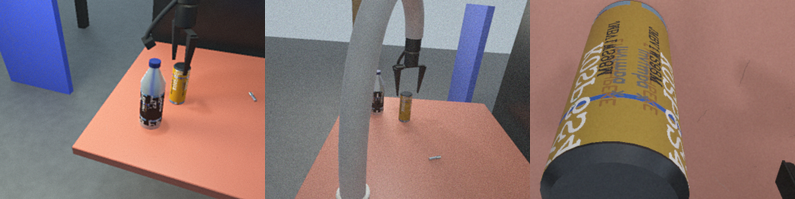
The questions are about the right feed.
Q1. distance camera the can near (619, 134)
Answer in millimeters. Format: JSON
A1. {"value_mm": 103}

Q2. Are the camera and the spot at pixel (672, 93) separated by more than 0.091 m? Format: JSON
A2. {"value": true}

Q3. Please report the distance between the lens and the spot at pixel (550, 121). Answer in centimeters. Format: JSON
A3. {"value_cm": 26.4}

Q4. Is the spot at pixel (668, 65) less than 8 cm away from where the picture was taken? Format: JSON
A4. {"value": false}

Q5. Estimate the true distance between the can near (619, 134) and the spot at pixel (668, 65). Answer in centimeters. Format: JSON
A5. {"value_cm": 6.7}

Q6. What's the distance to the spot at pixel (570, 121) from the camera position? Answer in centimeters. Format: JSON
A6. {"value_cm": 11.5}

